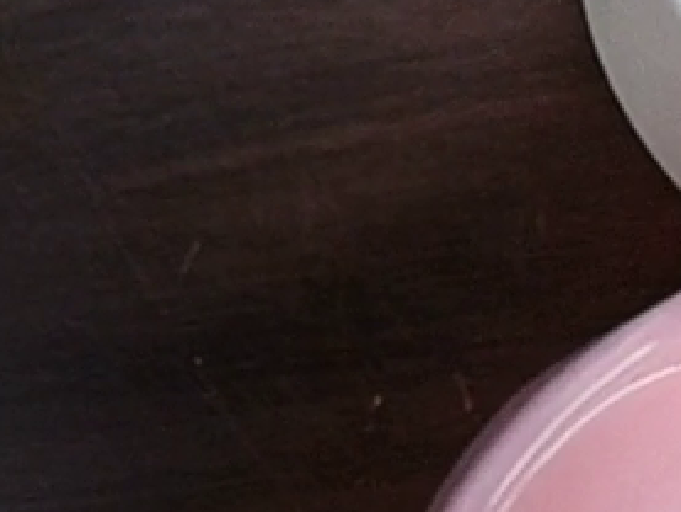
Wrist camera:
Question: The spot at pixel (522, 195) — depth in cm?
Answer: 13.8

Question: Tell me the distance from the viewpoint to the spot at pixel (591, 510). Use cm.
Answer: 12.0

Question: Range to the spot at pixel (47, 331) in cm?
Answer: 14.0

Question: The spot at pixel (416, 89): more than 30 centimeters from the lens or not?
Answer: No.

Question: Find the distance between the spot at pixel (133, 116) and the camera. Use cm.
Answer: 14.5

